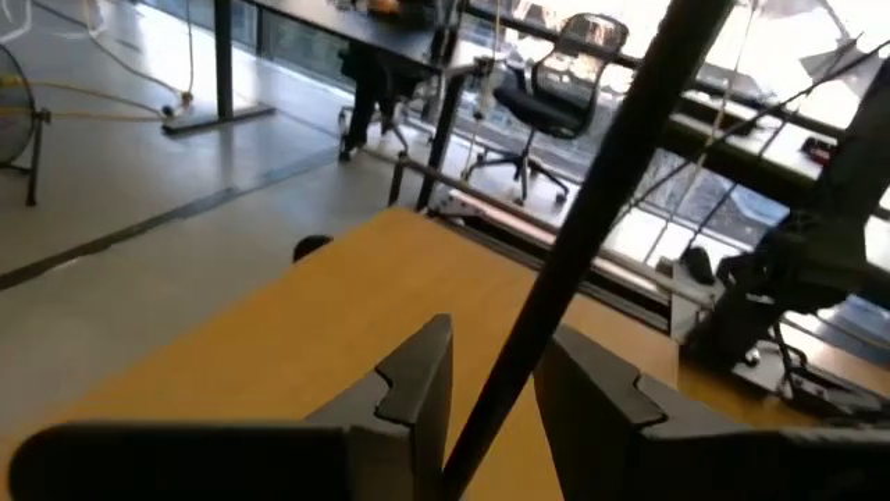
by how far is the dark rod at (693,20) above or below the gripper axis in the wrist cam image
Looking through the wrist camera, the vertical separation between the gripper's forward line and the dark rod at (693,20) is 6.2 cm up.
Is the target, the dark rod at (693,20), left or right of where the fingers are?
The lateral correction needed for the dark rod at (693,20) is to the right.
